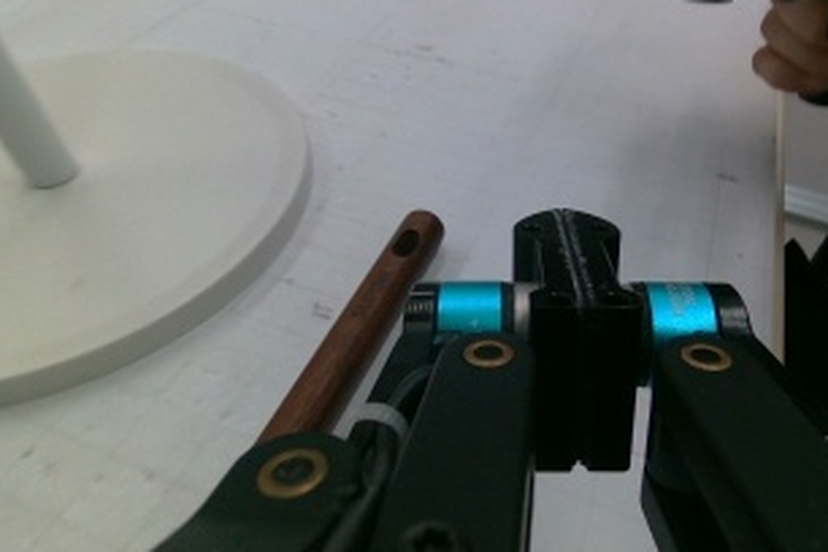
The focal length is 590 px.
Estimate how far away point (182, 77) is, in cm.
30.5
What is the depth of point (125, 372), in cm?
20.0
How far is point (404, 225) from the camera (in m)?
0.234
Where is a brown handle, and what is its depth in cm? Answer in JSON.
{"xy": [317, 396], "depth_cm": 18.4}
